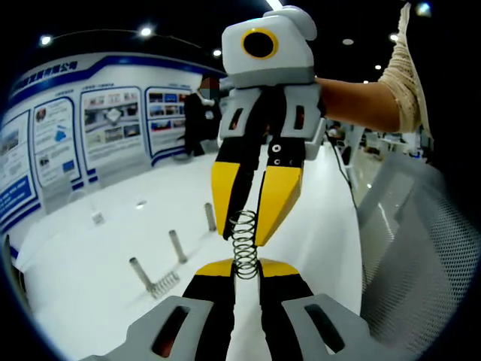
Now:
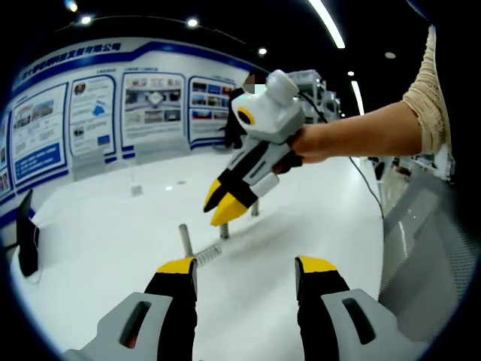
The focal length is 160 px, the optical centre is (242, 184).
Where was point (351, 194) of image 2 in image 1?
[318, 186]
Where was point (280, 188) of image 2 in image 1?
hidden
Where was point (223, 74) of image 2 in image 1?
[179, 81]
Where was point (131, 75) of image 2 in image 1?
[89, 94]
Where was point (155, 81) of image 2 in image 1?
[112, 97]
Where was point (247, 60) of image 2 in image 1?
[202, 64]
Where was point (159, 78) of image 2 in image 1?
[116, 93]
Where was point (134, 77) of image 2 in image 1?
[91, 95]
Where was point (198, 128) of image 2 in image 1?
[158, 140]
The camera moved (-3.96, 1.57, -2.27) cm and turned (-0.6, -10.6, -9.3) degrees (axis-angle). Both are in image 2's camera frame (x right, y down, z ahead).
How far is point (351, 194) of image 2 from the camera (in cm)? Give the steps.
Same point in image 1: (318, 186)
Lens distortion: too large to triangulate
Depth: about 43.7 cm
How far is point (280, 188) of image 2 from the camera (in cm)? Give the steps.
Same point in image 1: hidden, so can't triangulate
Depth: about 49.3 cm
